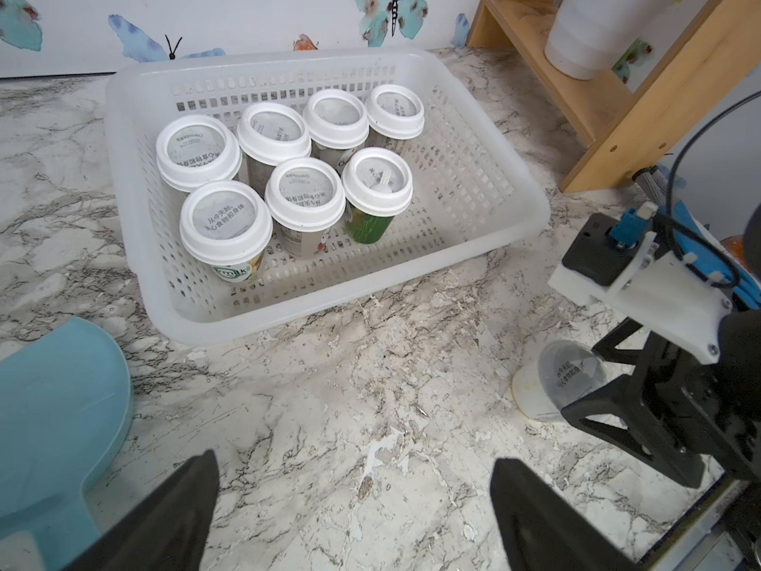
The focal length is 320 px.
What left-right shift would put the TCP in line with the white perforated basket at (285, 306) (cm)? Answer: 4.5 cm to the left
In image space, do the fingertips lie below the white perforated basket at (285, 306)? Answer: yes
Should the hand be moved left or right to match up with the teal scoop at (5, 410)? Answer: left
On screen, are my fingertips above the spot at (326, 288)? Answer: no
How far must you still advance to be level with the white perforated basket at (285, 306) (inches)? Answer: 4.8 in
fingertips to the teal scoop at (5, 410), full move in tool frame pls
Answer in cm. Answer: 26.6 cm to the left, then 9.8 cm down, then 11.7 cm forward
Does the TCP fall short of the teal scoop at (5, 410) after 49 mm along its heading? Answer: yes
